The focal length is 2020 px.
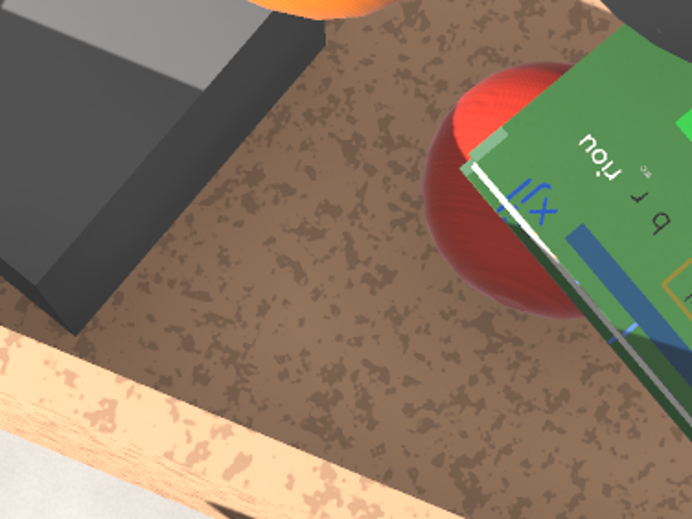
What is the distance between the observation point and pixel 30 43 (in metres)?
0.436

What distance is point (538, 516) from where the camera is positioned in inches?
18.62

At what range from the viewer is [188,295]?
0.485 metres

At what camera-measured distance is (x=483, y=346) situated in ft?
1.581

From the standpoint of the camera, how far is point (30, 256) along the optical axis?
16.78 inches

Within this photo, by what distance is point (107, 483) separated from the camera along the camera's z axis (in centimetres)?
47.9

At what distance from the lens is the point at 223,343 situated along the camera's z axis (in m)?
0.483
